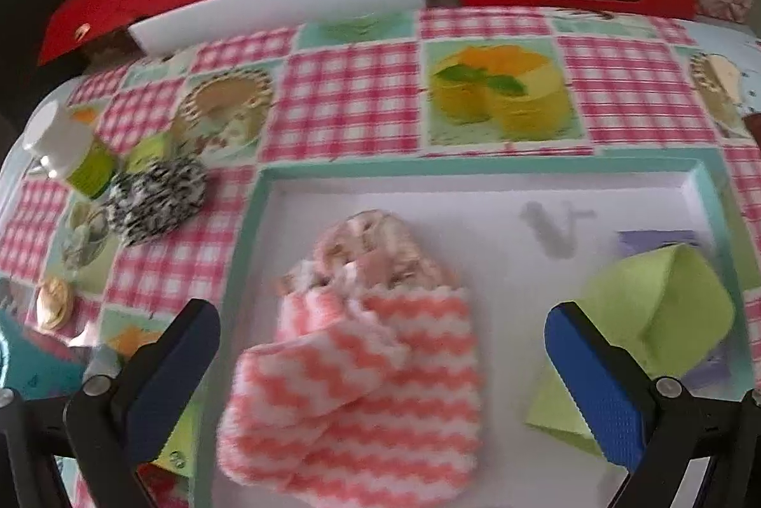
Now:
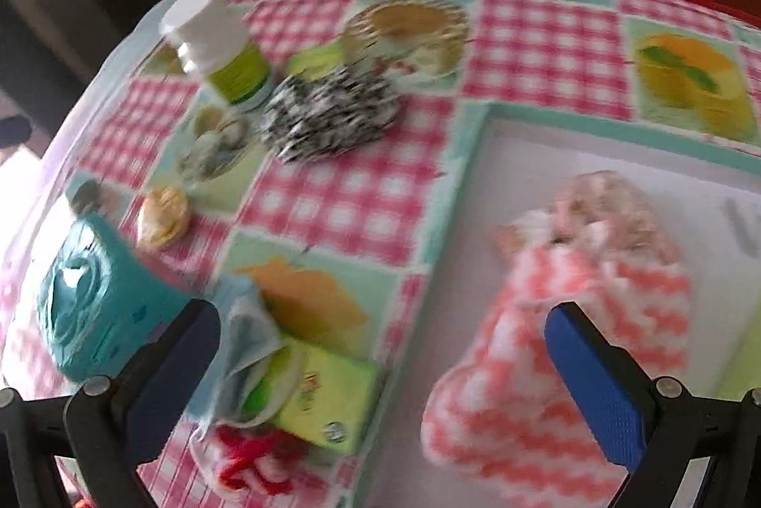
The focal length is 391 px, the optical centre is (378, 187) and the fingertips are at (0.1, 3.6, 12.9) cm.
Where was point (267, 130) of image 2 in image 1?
[112, 220]
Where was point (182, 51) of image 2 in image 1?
[44, 161]
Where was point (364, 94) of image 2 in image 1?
[172, 180]
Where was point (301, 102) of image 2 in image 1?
[126, 196]
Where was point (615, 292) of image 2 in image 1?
[354, 327]
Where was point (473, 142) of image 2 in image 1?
[249, 208]
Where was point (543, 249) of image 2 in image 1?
[302, 294]
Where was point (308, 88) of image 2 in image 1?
[130, 183]
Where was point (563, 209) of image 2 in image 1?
[321, 255]
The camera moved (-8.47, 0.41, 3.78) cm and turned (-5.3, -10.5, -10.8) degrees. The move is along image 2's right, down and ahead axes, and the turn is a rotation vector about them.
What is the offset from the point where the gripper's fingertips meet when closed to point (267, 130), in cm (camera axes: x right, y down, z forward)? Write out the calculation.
Match in image 1: (112, 220)
Lens distortion: too large to triangulate
Estimated depth ~ 25.2 cm
Right of the camera ~ -7.4 cm
Down from the camera ~ -3.8 cm
Offset = (right, down, depth) - fingertips = (-7.4, -3.8, 25.2) - (0.1, 3.6, 12.9) = (-7.5, -7.4, 12.3) cm
Would the fingertips close on that exact spot? no
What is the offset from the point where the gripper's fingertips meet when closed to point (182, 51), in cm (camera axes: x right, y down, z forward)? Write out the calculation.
Match in image 1: (44, 161)
Lens distortion: too large to triangulate
Estimated depth ~ 24.7 cm
Right of the camera ~ -14.4 cm
Down from the camera ~ -9.9 cm
Offset = (right, down, depth) - fingertips = (-14.4, -9.9, 24.7) - (0.1, 3.6, 12.9) = (-14.5, -13.5, 11.8) cm
Would the fingertips close on that exact spot? no
